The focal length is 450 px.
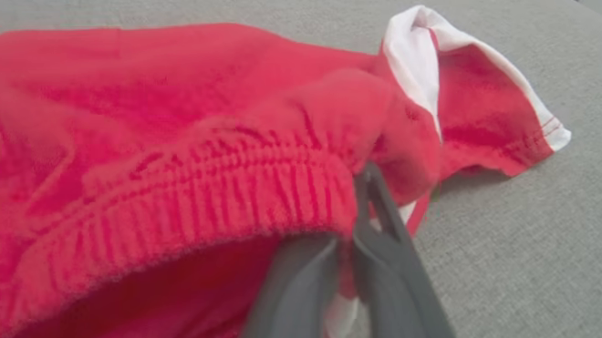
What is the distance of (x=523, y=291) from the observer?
0.180 metres

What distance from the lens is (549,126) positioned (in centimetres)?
21.8

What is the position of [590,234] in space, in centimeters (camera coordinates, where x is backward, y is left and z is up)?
(-20.6, -13.6, -3.2)

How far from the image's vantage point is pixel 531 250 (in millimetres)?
194

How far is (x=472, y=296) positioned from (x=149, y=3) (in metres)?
0.247

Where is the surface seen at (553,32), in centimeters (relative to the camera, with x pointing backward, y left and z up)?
(-37.0, -22.3, 12.0)

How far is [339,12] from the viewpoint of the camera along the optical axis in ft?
1.036

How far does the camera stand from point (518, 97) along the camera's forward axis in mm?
209

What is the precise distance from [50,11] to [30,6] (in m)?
0.012

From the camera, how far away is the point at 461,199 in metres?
0.204

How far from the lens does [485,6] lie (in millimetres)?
381

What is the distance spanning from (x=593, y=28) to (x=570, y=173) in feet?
0.862

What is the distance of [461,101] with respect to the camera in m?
0.211

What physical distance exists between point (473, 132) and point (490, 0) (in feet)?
0.811

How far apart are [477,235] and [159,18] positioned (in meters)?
0.212

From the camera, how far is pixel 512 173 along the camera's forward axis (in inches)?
8.61

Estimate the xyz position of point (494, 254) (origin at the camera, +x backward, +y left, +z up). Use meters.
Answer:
(-0.189, -0.081, -0.036)
